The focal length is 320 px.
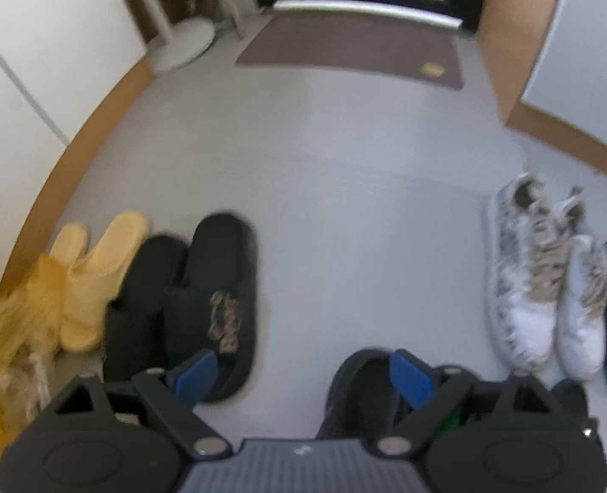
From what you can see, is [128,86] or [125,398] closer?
[125,398]

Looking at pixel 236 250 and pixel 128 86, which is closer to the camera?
pixel 236 250

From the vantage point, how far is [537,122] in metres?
0.495

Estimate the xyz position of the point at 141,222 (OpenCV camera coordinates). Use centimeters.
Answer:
(-27.8, -4.7, 49.1)

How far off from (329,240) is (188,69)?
0.680m

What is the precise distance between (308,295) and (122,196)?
16.97 inches

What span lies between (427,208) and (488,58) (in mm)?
588

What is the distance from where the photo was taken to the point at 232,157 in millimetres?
563

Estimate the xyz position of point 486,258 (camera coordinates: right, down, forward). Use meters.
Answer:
(0.283, 0.012, 0.431)

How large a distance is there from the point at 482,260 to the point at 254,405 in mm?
394

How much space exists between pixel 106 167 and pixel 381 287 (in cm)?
63.6

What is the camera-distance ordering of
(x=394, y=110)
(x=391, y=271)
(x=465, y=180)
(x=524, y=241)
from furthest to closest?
1. (x=394, y=110)
2. (x=465, y=180)
3. (x=391, y=271)
4. (x=524, y=241)

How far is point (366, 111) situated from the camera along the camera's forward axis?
58.9 cm

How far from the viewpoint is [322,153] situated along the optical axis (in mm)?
545

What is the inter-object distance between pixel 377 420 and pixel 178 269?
13.22 inches

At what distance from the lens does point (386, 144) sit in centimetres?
54.4

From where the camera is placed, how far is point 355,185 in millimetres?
507

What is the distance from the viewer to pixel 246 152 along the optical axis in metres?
0.563

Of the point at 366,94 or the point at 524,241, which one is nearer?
the point at 524,241

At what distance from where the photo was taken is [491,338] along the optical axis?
1.235 feet

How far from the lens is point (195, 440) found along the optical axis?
0.190 feet

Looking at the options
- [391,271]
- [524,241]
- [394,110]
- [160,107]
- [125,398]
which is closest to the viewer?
[125,398]

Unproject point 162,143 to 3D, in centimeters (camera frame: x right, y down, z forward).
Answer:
(-30.2, -22.9, 61.1)
